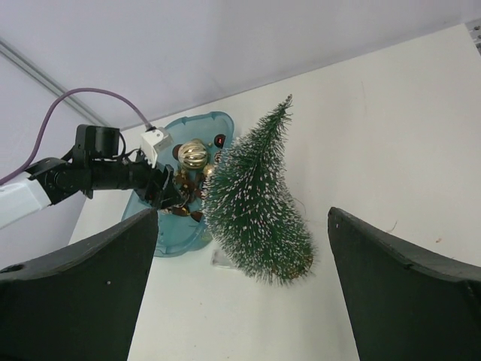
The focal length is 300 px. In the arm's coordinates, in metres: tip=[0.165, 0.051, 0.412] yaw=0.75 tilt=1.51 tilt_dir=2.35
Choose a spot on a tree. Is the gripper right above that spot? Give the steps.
Tree: pixel (252, 216)
Going straight down, the gripper lands at: (367, 328)
Offset right in the image ~ -0.039 m
Offset up in the image ~ 0.056 m
Image right, in the arm's axes = (cos(yaw), sin(yaw)) = (cos(0.75), sin(0.75)) = (0.732, 0.682)
Image up, in the arm's axes = (-sin(yaw), cos(yaw)) = (-0.682, 0.732)
Move = offset right * image right + offset up * image up = -0.039 * (0.732, 0.682) + 0.056 * (-0.682, 0.732) = (-0.067, 0.014) m
New position = tip + move = (0.165, 0.051) + (-0.067, 0.014) = (0.098, 0.065) m
Distance to move = sqrt((-0.067)**2 + 0.014**2) = 0.068 m
Lined up (within 0.02 m)? 0.068 >= 0.02, so no
